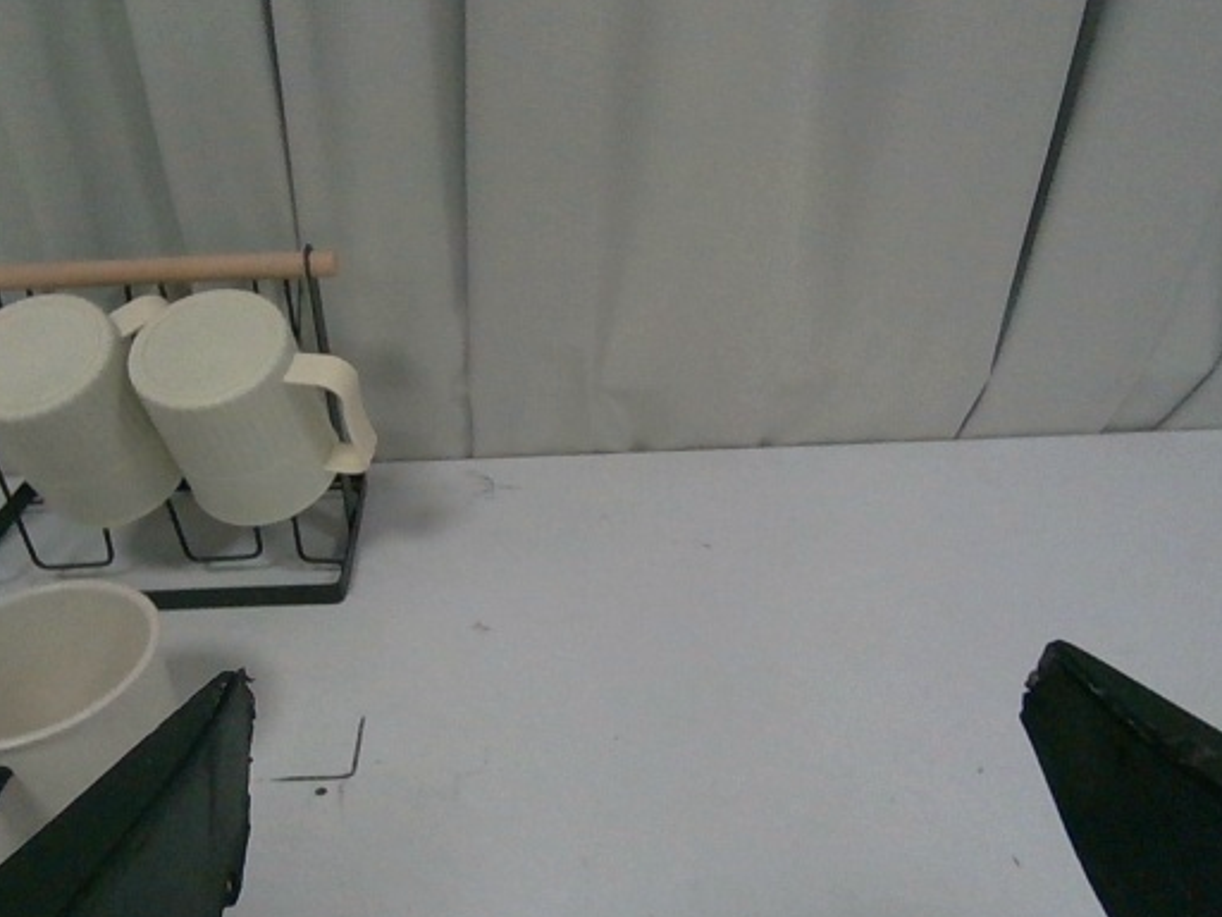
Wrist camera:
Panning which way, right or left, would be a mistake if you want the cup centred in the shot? Right
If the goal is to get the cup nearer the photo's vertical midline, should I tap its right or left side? Left
